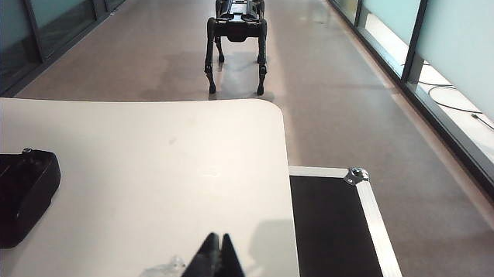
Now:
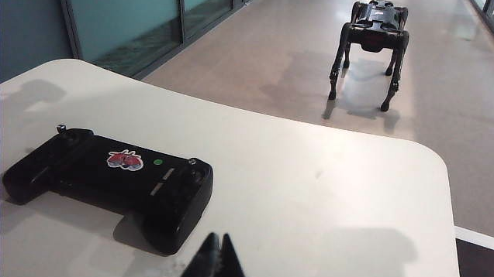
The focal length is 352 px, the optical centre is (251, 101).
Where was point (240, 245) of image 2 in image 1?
[93, 219]
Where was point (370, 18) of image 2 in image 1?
[231, 12]
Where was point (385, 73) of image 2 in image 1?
[256, 61]
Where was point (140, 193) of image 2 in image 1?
out of view
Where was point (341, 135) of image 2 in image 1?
[193, 105]
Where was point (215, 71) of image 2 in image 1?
[87, 86]
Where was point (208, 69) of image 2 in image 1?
[78, 85]
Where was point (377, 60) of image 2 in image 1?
[248, 51]
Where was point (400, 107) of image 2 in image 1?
[274, 88]
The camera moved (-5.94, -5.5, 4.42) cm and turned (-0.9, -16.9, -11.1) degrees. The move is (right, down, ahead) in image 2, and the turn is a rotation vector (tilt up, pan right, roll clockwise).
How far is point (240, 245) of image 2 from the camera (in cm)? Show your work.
Same point in image 1: (93, 219)
Lens distortion: small
With the camera's turn undone = (93, 219) rotated by (0.9, 16.9, 11.1) degrees = (189, 183)
Parallax in y = 183 - 245 = -62 px
Pixels from centre = 183 - 101 = 82 px
Depth = (focal length * move down - pixels from centre * move ahead) / parallax = (352 * (-5.5) - 82 * 4.42) / (-62) = (-1936 - 362.44) / (-62) = -2298.44 / (-62) = 37.1 cm
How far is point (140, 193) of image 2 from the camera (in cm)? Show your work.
Same point in image 1: out of view, so can't triangulate
Depth ≈ 38.5 cm
